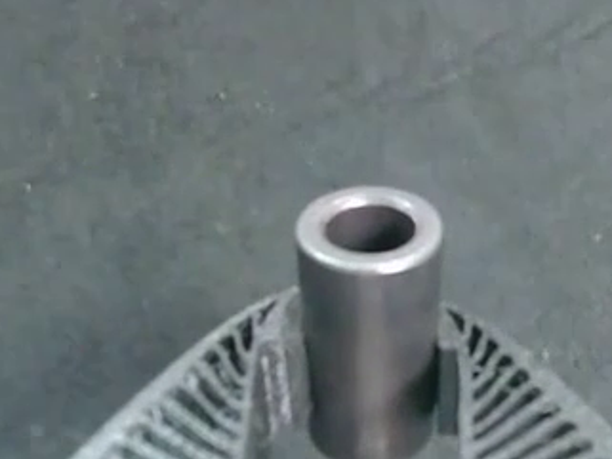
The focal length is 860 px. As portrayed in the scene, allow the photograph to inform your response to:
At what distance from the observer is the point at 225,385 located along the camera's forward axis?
0.11 m

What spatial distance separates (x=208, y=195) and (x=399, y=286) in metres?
0.10

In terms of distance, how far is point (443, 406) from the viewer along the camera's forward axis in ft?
0.41

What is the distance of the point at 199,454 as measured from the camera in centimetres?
9.9

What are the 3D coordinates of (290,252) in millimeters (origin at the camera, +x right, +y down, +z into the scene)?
(-3, 5, 202)

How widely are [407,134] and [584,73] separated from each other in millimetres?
49

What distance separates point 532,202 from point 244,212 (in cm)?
6.9

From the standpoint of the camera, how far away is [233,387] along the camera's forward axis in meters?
0.11

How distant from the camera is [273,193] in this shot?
20.8cm

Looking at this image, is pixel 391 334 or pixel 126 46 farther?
pixel 126 46

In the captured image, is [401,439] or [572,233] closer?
[401,439]

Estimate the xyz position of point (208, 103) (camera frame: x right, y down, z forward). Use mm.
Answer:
(-24, -32, 221)

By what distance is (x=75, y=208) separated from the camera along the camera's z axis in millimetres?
213

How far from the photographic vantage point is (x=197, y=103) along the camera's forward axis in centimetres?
22.1

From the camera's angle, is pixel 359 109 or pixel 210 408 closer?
pixel 210 408

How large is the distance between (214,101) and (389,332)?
119 millimetres

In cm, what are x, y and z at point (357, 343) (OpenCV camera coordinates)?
(0.7, 1.6, 11.8)

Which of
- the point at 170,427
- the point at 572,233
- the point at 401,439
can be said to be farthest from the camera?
the point at 572,233

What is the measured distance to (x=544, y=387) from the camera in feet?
0.34

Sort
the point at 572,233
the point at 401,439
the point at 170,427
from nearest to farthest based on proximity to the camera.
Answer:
the point at 170,427 → the point at 401,439 → the point at 572,233

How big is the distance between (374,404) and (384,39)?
0.12 m

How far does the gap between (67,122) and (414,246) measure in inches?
5.34

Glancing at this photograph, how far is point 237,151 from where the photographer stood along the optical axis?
0.703 ft
